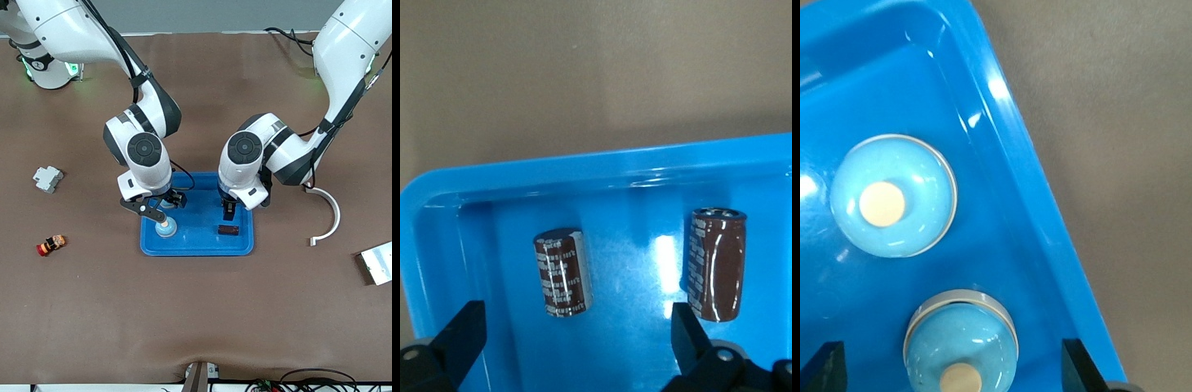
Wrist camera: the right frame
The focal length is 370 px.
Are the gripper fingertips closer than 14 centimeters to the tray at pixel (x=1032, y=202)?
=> yes
